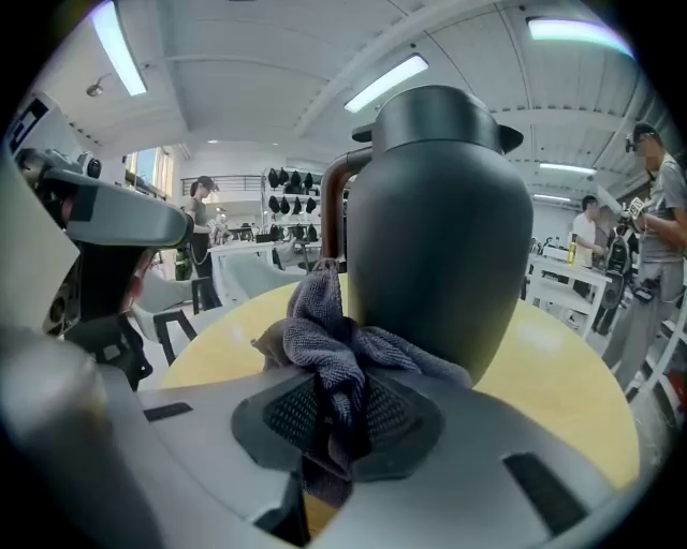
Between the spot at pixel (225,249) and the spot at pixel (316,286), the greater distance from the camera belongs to the spot at pixel (225,249).
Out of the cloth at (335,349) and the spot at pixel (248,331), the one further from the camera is the spot at pixel (248,331).
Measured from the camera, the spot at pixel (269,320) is 24.3 centimetres away.
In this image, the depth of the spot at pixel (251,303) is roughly 27.8 centimetres.
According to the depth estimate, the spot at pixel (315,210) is 266.4 centimetres from the camera.
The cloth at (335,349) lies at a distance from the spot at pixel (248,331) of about 18.9 centimetres.
